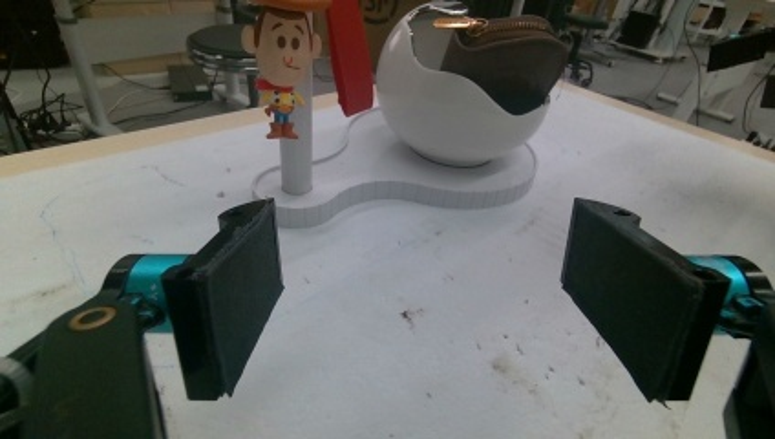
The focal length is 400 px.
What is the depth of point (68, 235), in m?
0.225
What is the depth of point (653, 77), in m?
3.041
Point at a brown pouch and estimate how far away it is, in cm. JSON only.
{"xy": [507, 52], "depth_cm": 24.5}
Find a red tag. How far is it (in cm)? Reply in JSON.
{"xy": [351, 61], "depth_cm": 20.4}
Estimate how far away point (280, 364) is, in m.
0.176
